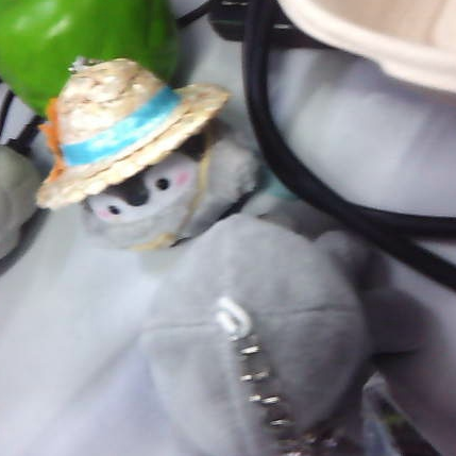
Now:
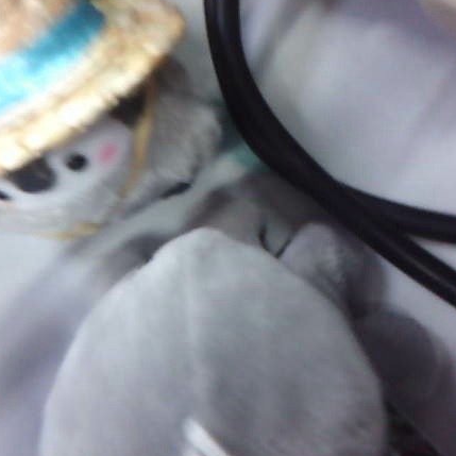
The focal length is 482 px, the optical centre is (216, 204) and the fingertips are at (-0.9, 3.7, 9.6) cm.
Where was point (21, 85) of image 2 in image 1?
[132, 133]
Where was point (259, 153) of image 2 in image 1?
[287, 185]
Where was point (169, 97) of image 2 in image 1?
[221, 143]
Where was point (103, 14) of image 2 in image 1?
[178, 94]
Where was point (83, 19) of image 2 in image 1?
[167, 96]
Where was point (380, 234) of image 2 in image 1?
[378, 233]
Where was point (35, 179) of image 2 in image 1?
[137, 195]
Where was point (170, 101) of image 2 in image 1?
[222, 145]
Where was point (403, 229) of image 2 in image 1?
[398, 232]
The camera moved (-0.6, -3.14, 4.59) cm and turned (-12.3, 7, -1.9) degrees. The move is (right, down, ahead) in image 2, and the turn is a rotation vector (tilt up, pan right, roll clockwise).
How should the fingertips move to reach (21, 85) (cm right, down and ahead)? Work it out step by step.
In image 1: (132, 133)
Lens distortion: small
Corrected for the turn = (132, 133) rotated by (12.3, -7, 1.9) degrees = (67, 14)
Shift in y = 14 - 85 = -71 px
Pixels from centre = 14 - 204 = -190 px
Depth = (focal length * move down - pixels from centre * move ahead) / shift = (482 * (-3.14) - (-190) * 4.59) / (-71) = (-1513.48 - (-872.1)) / (-71) = -641.38 / (-71) = 9.0 cm
Right of the camera = (x - centre x) * depth / focal length = (21 - 216) * 9.0 / 482 = -3.6 cm
Down from the camera = (y - centre y) * depth / focal length = (85 - 204) * 9.0 / 482 = -2.2 cm
Offset = (right, down, depth) - fingertips = (-3.6, -2.2, 9.0) - (-0.9, 3.7, 9.6) = (-2.7, -5.9, -0.6) cm
Is that point where the fingertips would close? no
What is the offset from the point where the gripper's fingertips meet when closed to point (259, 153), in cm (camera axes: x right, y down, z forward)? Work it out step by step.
In image 1: (287, 185)
Lens distortion: small
Corrected for the turn = (287, 185) rotated by (12.3, -7, 1.9) degrees = (231, 81)
Shift in y = 81 - 153 = -72 px
Pixels from centre = 81 - 204 = -123 px
Depth = (focal length * move down - pixels from centre * move ahead) / shift = (482 * (-3.14) - (-123) * 4.59) / (-72) = (-1513.48 - (-564.57)) / (-72) = -948.91 / (-72) = 13.2 cm
Right of the camera = (x - centre x) * depth / focal length = (259 - 216) * 13.2 / 482 = 1.2 cm
Down from the camera = (y - centre y) * depth / focal length = (153 - 204) * 13.2 / 482 = -1.4 cm
Offset = (right, down, depth) - fingertips = (1.2, -1.4, 13.2) - (-0.9, 3.7, 9.6) = (2.1, -5.1, 3.6) cm
Is that point where the fingertips would close? no
